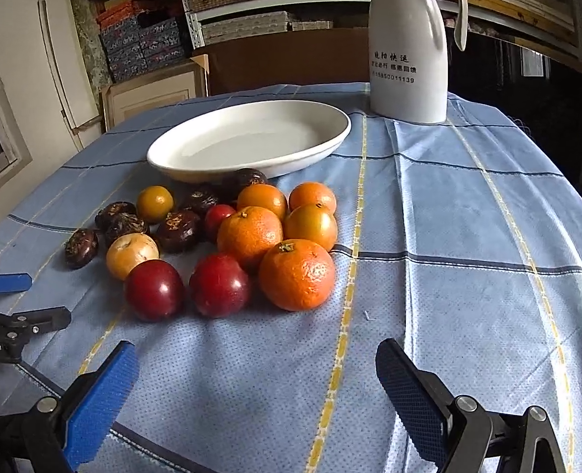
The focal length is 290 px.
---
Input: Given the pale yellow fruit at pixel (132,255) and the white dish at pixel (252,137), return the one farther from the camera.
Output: The more distant is the white dish.
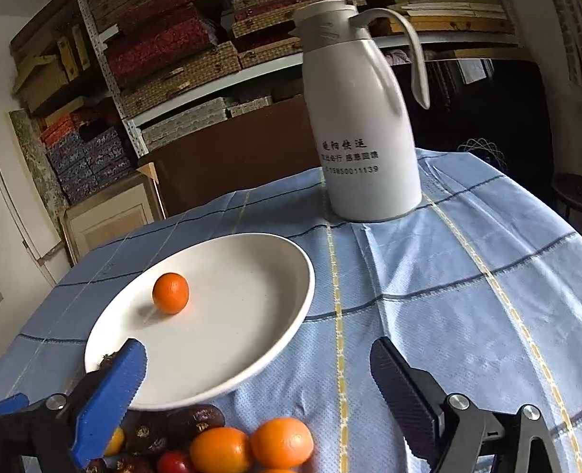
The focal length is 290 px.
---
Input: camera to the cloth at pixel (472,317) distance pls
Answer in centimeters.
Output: Roughly 20.3cm.
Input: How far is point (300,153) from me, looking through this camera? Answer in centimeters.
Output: That's 115.3cm.
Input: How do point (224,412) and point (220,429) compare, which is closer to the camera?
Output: Point (220,429) is in front.
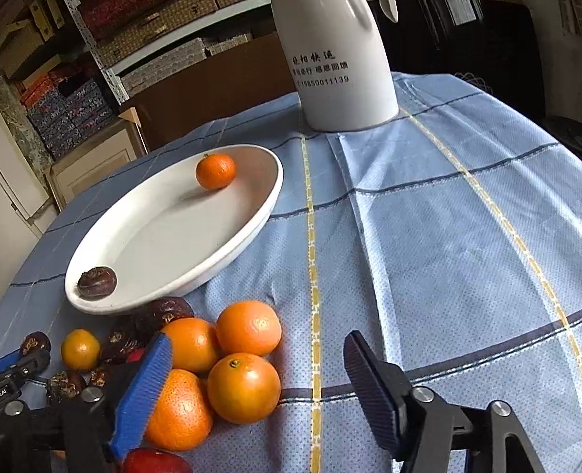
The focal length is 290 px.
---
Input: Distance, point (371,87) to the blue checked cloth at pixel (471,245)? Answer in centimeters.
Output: roughly 24.8cm
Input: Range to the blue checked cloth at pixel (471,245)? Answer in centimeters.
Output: Depth: 17.7cm.
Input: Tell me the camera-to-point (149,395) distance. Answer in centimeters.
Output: About 7.9cm from the camera.
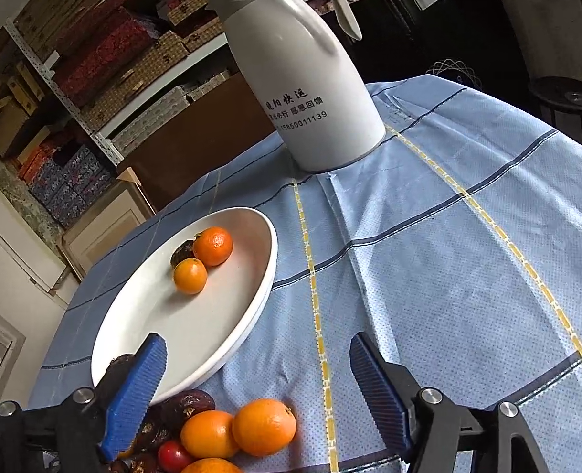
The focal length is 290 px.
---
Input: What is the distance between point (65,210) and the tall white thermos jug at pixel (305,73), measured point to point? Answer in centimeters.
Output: Roughly 158.0cm in a straight line.
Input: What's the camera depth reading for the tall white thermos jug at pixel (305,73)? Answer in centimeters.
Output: About 29.8cm from the camera.
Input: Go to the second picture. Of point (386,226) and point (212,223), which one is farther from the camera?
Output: Point (212,223) is the farther one.
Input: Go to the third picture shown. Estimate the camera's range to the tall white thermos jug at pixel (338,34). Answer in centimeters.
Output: About 28.9cm from the camera.
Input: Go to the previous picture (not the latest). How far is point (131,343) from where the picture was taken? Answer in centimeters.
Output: Somewhere near 17.5cm.
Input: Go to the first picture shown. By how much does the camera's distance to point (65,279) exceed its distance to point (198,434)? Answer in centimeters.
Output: Around 10.2cm, I think.
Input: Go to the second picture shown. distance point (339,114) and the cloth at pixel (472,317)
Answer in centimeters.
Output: I get 26.4cm.
